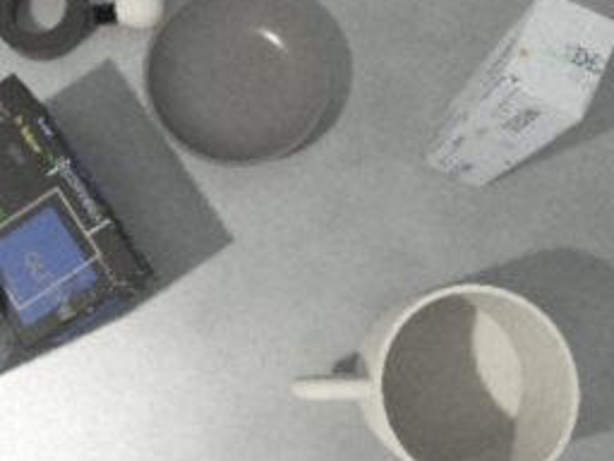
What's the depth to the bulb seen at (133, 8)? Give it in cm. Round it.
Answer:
about 57 cm
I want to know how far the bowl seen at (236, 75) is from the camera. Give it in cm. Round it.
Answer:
about 59 cm
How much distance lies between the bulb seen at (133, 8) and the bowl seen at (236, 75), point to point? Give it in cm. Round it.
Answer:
about 7 cm
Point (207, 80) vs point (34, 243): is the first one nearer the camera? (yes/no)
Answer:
no
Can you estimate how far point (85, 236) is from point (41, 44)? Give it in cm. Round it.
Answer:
about 13 cm
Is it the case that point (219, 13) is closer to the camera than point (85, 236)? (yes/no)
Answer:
no
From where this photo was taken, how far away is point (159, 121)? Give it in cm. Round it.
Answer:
about 56 cm
